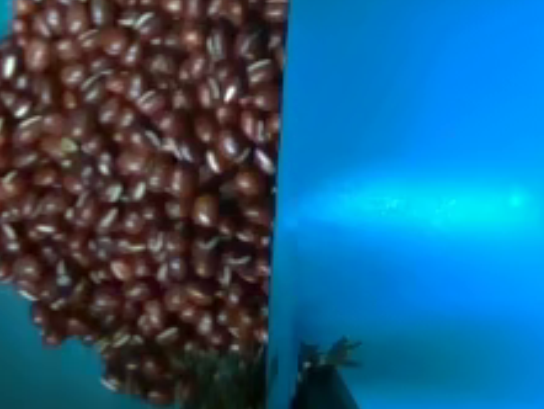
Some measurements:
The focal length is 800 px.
From where this photo was taken, how far away is the spot at (x=180, y=38)? A rough figure will do.
Answer: 17 centimeters
Measure the straight-line distance from the spot at (x=6, y=314) to the spot at (x=257, y=395). A rough figure will do.
Answer: 12 centimeters
From the camera, how far is the spot at (x=257, y=395)? A rough figure will do.
Answer: 8 centimeters
From the viewpoint of this shot, is the spot at (x=104, y=136) under 10 centimeters away? (yes/no)
Answer: no
Between the spot at (x=104, y=136) and the spot at (x=124, y=319), how far is it? A rough figure will do.
Answer: 5 centimeters
Range to the spot at (x=6, y=314)? A rough figure will do.
Answer: 19 centimeters
